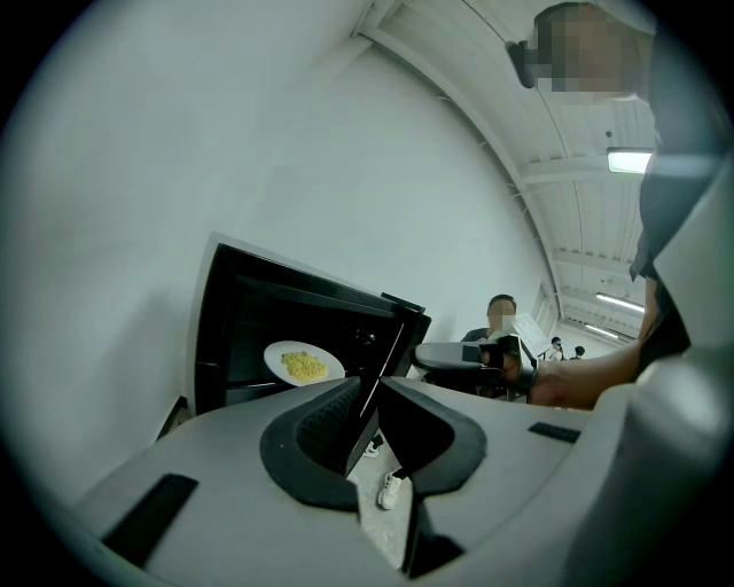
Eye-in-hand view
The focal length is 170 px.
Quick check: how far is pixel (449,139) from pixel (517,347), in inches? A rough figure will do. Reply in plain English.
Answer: Somewhere around 65 inches.
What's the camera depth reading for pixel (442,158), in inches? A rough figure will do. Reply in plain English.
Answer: Somewhere near 42 inches.
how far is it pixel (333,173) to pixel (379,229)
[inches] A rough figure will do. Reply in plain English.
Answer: Close to 16 inches.
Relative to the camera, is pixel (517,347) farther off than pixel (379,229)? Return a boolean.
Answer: False
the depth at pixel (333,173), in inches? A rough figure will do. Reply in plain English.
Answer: Looks like 32 inches.
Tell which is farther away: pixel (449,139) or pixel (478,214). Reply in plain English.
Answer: Pixel (478,214), by depth.
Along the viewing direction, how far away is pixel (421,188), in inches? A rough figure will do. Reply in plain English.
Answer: It's about 41 inches away.
